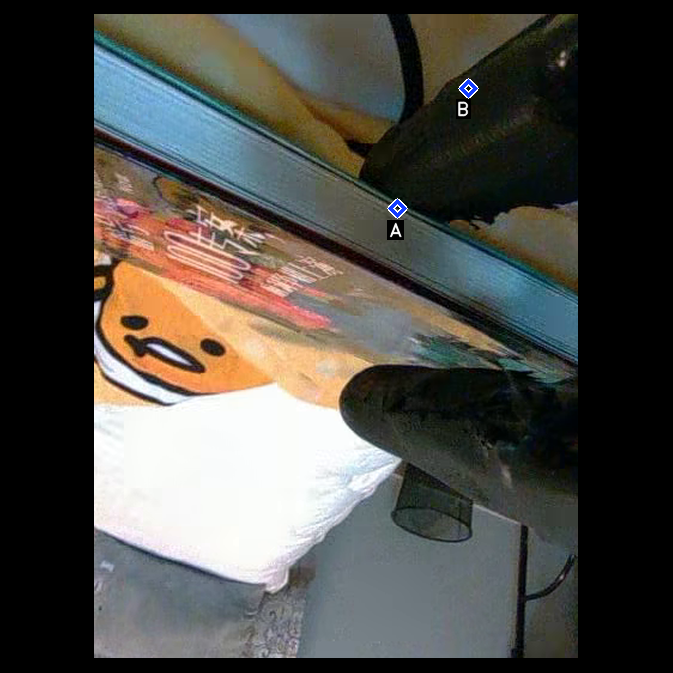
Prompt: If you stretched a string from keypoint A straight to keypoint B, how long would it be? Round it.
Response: around 0.02 meters

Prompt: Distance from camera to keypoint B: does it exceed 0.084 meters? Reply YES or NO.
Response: NO

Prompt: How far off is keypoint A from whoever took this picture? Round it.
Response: around 0.08 meters

